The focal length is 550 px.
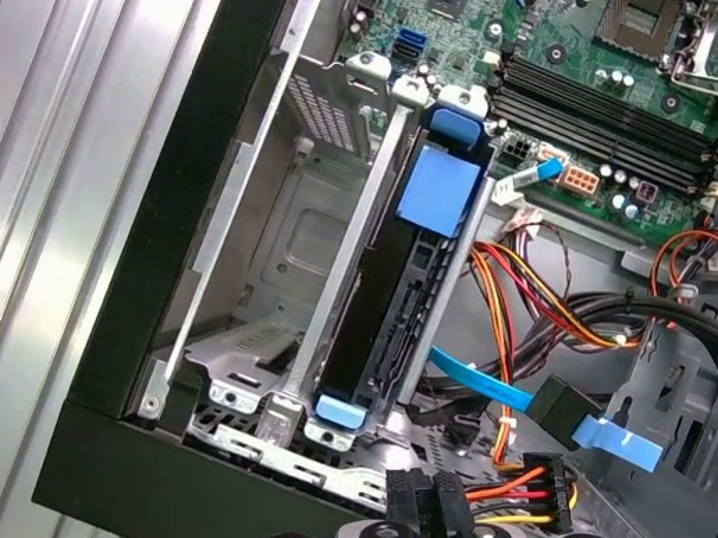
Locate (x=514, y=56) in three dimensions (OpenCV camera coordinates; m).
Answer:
(0.091, -0.124, 0.318)

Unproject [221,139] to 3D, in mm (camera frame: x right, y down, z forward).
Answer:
(-43, -40, 175)

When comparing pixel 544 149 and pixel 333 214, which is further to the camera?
pixel 333 214

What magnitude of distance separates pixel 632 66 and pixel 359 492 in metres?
0.292

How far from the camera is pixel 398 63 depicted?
32.7cm

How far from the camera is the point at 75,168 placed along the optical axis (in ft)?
1.173

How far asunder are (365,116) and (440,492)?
0.158 m

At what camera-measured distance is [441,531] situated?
0.120 m

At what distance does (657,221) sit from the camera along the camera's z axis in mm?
321

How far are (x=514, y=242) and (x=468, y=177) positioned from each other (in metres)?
0.141

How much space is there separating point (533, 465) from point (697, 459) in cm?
20.8

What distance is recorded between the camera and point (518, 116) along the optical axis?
319mm

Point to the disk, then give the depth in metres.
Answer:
[390,275], 0.193 metres

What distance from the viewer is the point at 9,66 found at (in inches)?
14.11

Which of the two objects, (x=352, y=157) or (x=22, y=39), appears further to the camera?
(x=22, y=39)

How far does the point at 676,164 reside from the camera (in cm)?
31.4

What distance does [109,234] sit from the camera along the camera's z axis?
0.357 meters

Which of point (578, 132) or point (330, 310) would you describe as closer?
point (330, 310)
